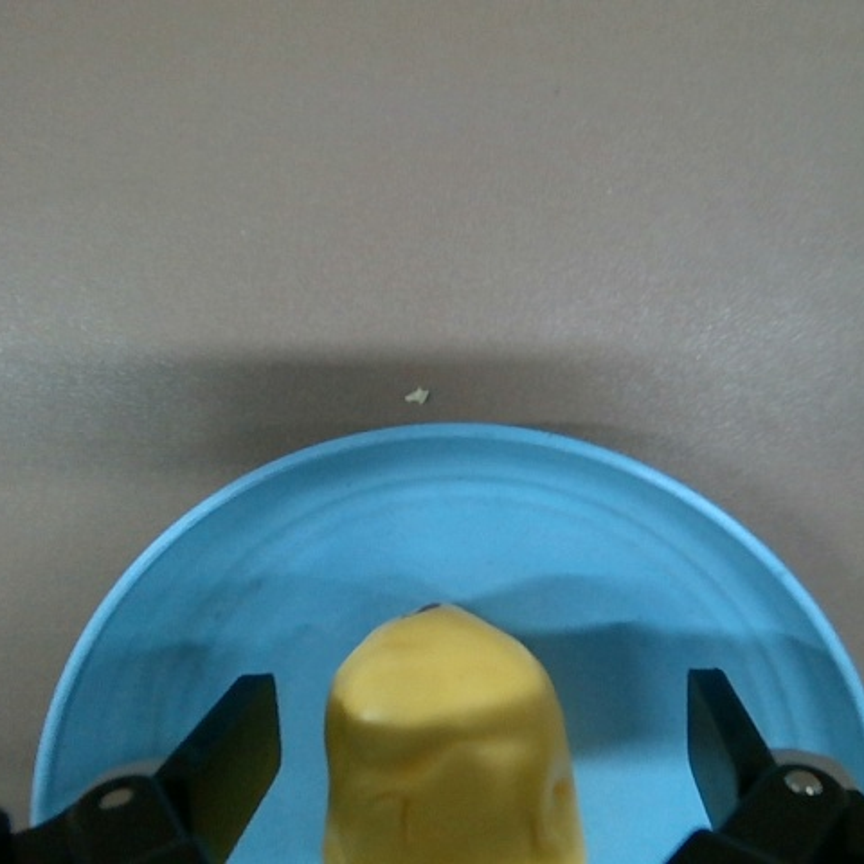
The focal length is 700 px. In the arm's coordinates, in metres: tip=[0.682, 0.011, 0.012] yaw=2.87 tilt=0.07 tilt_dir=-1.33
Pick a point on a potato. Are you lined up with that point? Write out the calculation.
Potato: at (450, 746)
Going straight down, the gripper lands at: (484, 688)
Offset right in the image ≈ -0.006 m
Offset up in the image ≈ -0.003 m
Image right, in the arm's axes = (cos(yaw), sin(yaw)) = (cos(2.87), sin(2.87)) = (-0.963, 0.268)
Image up, in the arm's axes = (-sin(yaw), cos(yaw)) = (-0.268, -0.963)
Move = offset right × image right + offset up × image up = -0.006 × (-0.963, 0.268) + (-0.003) × (-0.268, -0.963) = (0.007, 0.001) m
New position = tip + move = (0.682, 0.011) + (0.007, 0.001) = (0.689, 0.012) m
Length of the move = √(0.007² + 0.001²) = 0.007 m
Lined up (within 0.02 m)? 0.007 < 0.02, so yes
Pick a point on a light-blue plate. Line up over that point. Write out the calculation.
Light-blue plate: at (490, 513)
Going straight down, the gripper lands at: (484, 688)
Offset right in the image ≈ 0.001 m
Offset up in the image ≈ 0.041 m
Image right, in the arm's axes = (cos(yaw), sin(yaw)) = (cos(2.87), sin(2.87)) = (-0.963, 0.268)
Image up, in the arm's axes = (-sin(yaw), cos(yaw)) = (-0.268, -0.963)
Move = offset right × image right + offset up × image up = 0.001 × (-0.963, 0.268) + 0.041 × (-0.268, -0.963) = (-0.012, -0.039) m
New position = tip + move = (0.682, 0.011) + (-0.012, -0.039) = (0.670, -0.028) m
Length of the move = √((-0.012)² + (-0.039)²) = 0.041 m
Lined up to begin with (within 0.02 m)? 0.041 ≥ 0.02, so no
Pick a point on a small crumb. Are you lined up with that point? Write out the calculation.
Small crumb: at (418, 393)
Going straight down, the gripper lands at: (484, 688)
Offset right in the image ≈ -0.017 m
Offset up in the image ≈ 0.070 m
Image right, in the arm's axes = (cos(yaw), sin(yaw)) = (cos(2.87), sin(2.87)) = (-0.963, 0.268)
Image up, in the arm's axes = (-sin(yaw), cos(yaw)) = (-0.268, -0.963)
Move = offset right × image right + offset up × image up = -0.017 × (-0.963, 0.268) + 0.070 × (-0.268, -0.963) = (-0.002, -0.072) m
New position = tip + move = (0.682, 0.011) + (-0.002, -0.072) = (0.680, -0.061) m
Length of the move = √((-0.002)² + (-0.072)²) = 0.072 m
Lined up (within 0.02 m)? 0.072 ≥ 0.02, so no
